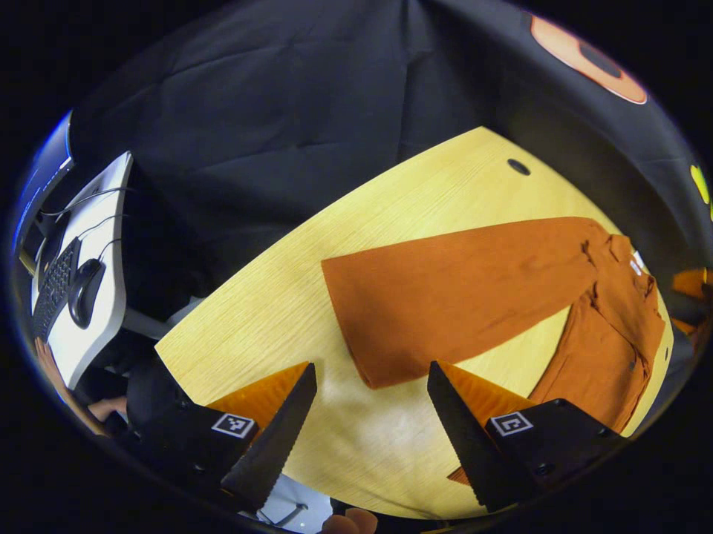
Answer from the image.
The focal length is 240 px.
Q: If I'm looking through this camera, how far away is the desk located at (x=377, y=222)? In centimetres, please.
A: 24 cm.
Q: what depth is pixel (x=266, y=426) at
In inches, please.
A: 3 in.
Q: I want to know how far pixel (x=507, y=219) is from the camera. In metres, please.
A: 0.26 m.
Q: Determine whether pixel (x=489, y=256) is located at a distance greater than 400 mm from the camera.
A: Nope.
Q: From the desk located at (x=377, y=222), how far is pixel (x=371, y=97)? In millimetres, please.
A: 450 mm.
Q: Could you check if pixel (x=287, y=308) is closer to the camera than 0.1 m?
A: Nope.
